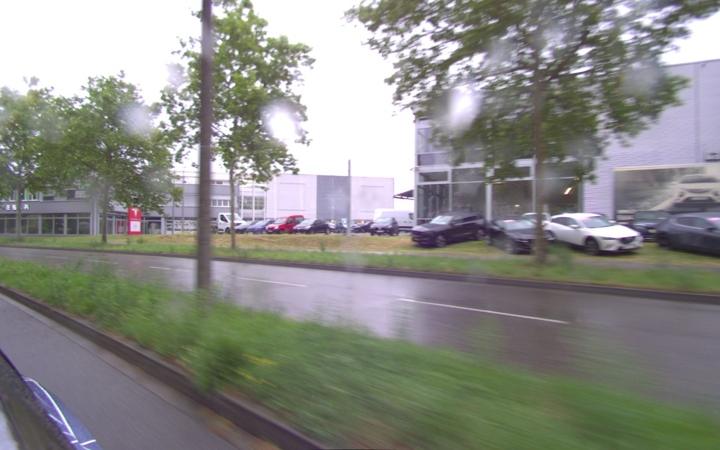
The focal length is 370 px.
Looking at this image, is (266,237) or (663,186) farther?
(266,237)

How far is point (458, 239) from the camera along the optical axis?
20538 millimetres

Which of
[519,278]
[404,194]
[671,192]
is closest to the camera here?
[519,278]

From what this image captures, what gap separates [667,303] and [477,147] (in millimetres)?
8428

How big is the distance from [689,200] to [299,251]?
70.8 ft

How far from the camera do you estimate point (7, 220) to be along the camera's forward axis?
179 ft

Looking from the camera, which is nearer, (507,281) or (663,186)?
(507,281)

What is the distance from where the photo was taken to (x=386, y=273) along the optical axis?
38.2 ft

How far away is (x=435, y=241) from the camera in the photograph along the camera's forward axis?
65.4 feet

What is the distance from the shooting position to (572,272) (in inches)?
385

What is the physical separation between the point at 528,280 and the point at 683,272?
3637 mm

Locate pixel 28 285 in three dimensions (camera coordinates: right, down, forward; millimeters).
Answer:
(-7214, 1341, 8281)

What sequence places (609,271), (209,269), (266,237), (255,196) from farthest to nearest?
(255,196), (266,237), (209,269), (609,271)

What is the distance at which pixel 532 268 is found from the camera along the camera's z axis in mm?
10550

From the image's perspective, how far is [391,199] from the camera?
222 ft

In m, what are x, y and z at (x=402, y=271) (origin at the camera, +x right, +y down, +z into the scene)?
(1.47, 1.41, 11.29)

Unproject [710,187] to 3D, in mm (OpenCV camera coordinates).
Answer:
(19332, -1899, 20324)

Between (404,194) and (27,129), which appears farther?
(404,194)

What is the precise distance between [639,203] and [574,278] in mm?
17117

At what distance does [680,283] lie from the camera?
770 centimetres

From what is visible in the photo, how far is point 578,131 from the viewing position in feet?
49.3

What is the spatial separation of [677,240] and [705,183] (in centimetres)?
964

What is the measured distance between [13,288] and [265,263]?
312 inches
